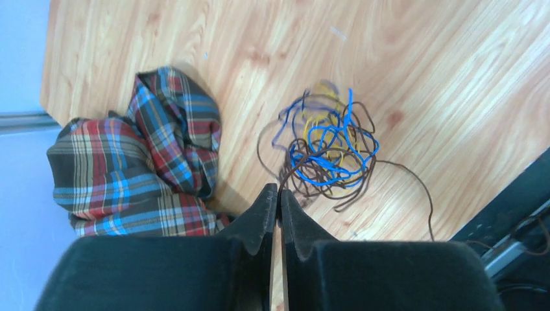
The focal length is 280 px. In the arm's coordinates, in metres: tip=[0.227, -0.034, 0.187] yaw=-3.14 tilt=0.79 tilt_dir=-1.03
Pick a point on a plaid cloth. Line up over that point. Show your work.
Plaid cloth: pixel (134, 161)
Going straight down, the gripper lands at: (355, 146)
Error right in the image ≈ -0.229 m
Error up in the image ≈ -0.026 m
Image right, in the arm's axes = (cos(yaw), sin(yaw)) = (cos(-3.14), sin(-3.14)) = (-1.000, -0.002)
Image up, in the arm's axes = (-sin(yaw), cos(yaw)) = (0.002, -1.000)
Move = error right * image right + error up * image up = -0.229 * (-1.000, -0.002) + (-0.026) * (0.002, -1.000) = (0.229, 0.026) m
Goal = tip + move = (0.227, -0.034) + (0.229, 0.026) = (0.456, -0.008) m
Distance to move = sqrt(0.229^2 + 0.026^2) = 0.230 m
Lined up to begin with (within 0.02 m)? 0.230 >= 0.02, so no
